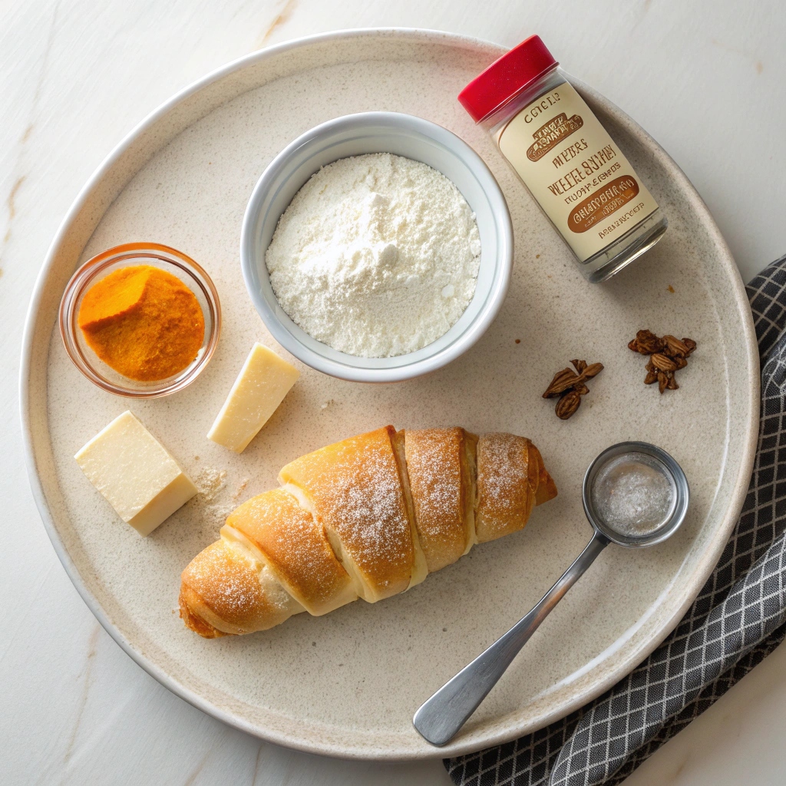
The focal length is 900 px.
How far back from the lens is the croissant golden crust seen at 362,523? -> Looks like 13.6 inches.
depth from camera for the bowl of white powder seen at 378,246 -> 13.1 inches from the camera.
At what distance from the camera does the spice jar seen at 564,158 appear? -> 13.6 inches from the camera.
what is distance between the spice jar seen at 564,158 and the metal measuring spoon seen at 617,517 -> Somewhere around 5.7 inches.
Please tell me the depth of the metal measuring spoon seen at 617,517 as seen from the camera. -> The metal measuring spoon seen at 617,517 sits about 14.5 inches away.
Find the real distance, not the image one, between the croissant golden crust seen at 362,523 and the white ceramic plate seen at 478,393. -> roughly 3.0 inches
